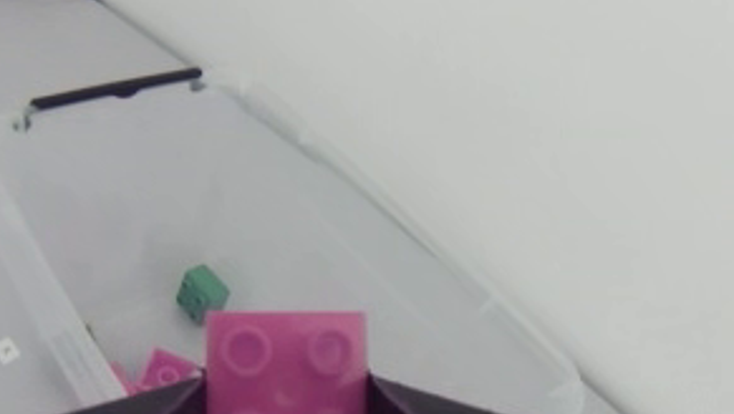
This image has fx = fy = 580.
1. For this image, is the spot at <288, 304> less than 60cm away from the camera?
Yes.
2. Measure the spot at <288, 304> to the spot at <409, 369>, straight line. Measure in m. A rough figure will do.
0.09m.
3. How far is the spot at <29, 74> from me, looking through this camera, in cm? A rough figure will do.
56cm.
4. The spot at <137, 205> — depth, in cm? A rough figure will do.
35cm.
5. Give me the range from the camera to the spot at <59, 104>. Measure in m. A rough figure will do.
0.26m.
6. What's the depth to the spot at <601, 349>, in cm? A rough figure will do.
51cm.
